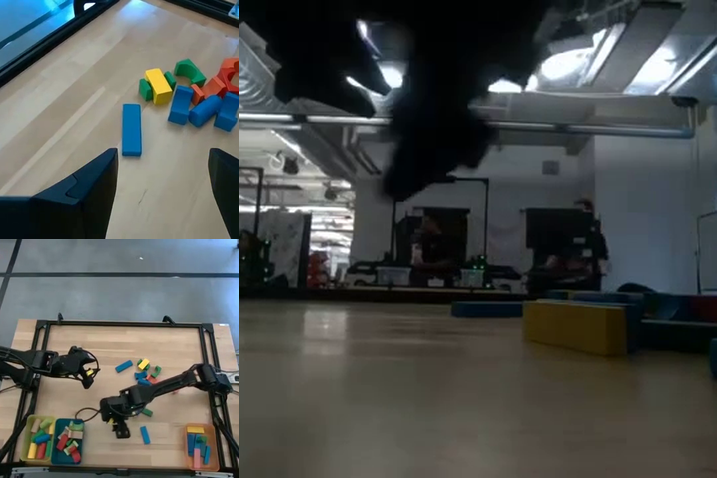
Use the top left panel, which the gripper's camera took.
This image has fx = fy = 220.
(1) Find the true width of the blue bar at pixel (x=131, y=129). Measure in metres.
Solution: approximately 0.030 m
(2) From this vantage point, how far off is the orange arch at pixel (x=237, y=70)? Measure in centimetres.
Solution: approximately 44.9 cm
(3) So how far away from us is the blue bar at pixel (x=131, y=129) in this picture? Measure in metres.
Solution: approximately 0.338 m
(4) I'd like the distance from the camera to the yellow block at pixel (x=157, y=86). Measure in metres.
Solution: approximately 0.374 m
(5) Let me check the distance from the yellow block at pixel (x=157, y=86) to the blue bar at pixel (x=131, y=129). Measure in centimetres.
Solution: approximately 9.3 cm
